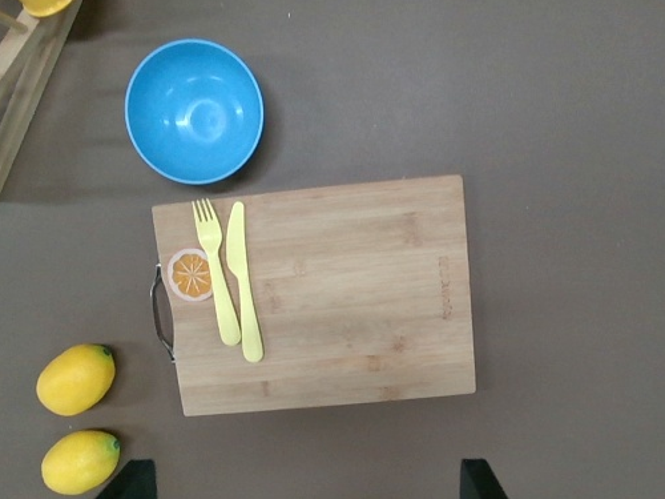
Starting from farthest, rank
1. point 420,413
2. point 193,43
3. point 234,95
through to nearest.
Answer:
point 420,413 → point 234,95 → point 193,43

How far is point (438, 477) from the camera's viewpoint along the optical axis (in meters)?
0.580

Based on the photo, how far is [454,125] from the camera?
0.542 metres

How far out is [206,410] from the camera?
0.572 meters

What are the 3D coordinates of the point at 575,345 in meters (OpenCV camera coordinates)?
(0.269, 0.106, 0.558)

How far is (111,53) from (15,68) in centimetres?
9.1

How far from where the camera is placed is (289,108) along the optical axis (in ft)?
1.797

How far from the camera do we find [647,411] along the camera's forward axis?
0.562 metres

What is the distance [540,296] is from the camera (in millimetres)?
555

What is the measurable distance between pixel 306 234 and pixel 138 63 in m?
0.251

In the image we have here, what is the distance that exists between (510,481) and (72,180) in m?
0.595

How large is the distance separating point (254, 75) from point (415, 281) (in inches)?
10.77

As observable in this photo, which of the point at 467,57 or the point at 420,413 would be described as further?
the point at 420,413

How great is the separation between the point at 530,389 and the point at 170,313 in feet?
1.345

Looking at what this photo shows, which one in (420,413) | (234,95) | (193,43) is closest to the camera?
(193,43)

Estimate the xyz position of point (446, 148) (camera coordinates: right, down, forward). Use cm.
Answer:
(12.0, -10.6, 54.4)

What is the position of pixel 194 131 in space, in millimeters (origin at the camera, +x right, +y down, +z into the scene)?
(-141, -121, 539)

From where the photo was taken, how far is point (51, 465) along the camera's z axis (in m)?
0.541

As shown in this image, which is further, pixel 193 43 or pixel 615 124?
pixel 615 124

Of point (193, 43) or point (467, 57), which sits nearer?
point (193, 43)

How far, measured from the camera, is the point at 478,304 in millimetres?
558

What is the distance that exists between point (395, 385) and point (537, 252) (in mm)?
211

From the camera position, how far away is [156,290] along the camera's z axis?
1.874 ft
